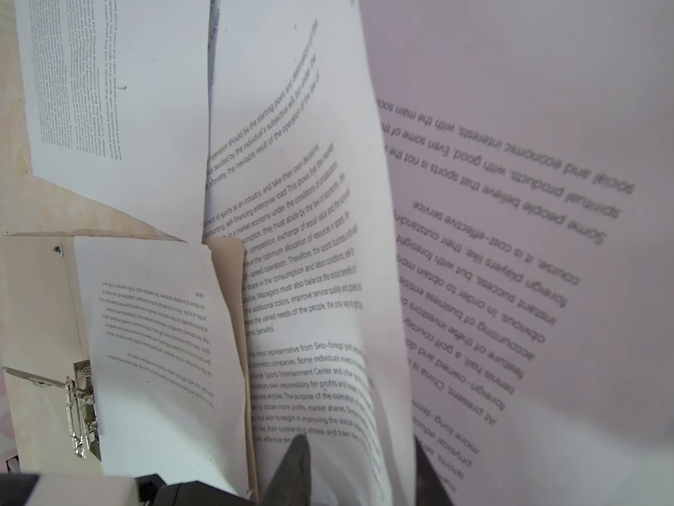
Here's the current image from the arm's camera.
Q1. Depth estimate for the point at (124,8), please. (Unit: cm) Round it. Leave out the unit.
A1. 22

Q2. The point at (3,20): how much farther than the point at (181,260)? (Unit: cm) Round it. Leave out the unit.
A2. 14

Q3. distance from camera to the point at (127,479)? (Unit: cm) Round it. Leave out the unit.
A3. 9

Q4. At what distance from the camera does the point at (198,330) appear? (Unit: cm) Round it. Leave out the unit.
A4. 21

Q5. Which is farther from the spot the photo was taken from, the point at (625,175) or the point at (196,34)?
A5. point at (196,34)

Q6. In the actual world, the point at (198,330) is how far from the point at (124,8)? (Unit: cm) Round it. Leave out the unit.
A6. 19

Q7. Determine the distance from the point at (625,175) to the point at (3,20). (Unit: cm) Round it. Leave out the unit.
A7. 52

